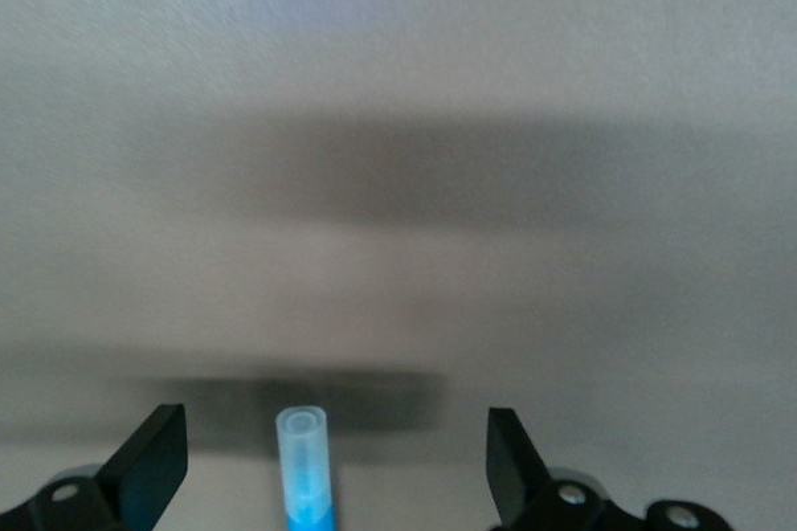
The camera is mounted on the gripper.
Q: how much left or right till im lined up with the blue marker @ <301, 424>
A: left: 13 millimetres
